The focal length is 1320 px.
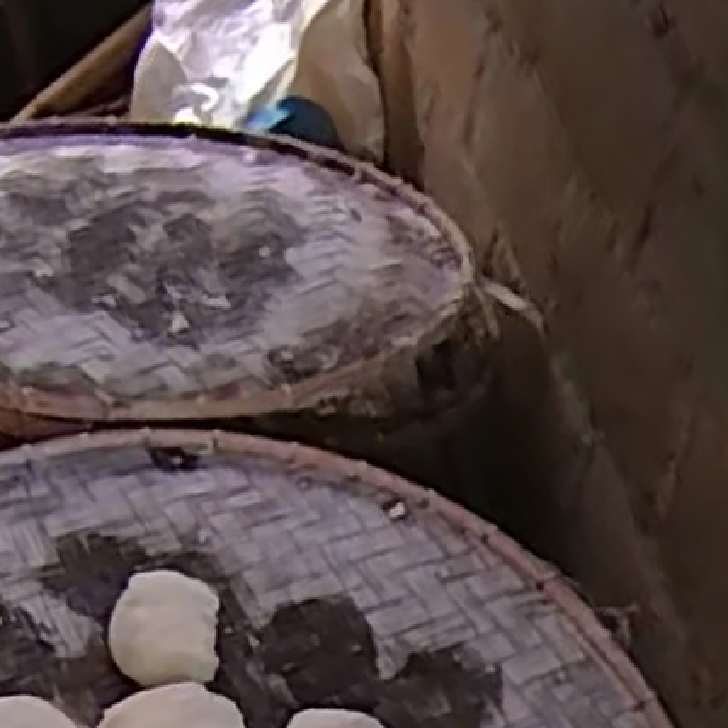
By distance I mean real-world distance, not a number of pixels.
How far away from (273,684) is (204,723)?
0.320ft

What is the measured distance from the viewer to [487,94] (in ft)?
4.978

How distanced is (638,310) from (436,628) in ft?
1.201

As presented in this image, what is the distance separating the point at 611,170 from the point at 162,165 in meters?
0.522

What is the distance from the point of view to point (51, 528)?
1038 mm

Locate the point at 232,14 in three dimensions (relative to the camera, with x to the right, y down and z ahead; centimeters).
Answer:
(-19.1, -48.4, 194.7)

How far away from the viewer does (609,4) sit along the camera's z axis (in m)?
1.249

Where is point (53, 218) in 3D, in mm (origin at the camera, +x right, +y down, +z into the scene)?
(-317, -149, 1359)

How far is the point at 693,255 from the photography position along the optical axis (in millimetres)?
1135

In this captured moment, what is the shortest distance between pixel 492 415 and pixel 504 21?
1.427 ft

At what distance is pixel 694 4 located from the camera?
1.137m

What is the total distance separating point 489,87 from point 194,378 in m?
0.524

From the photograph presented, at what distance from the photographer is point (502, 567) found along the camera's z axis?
3.595ft

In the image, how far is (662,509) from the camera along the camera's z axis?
1.175 m

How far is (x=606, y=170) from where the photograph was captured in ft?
4.144

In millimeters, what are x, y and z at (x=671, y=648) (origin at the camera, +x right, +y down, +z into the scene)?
(256, 241, 1140)

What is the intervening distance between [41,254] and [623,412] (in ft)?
1.874

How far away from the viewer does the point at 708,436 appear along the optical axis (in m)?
1.080
